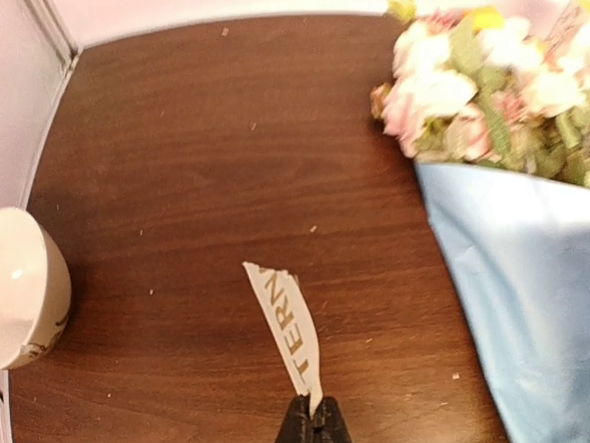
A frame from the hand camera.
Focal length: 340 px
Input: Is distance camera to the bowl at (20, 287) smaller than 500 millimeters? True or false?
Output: true
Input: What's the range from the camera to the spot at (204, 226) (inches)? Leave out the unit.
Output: 9.9
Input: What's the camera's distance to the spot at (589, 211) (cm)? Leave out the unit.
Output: 17.6
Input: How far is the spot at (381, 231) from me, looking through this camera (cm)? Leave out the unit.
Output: 25.1
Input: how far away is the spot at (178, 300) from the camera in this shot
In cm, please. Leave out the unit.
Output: 23.0
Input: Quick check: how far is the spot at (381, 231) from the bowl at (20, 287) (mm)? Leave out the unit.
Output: 296
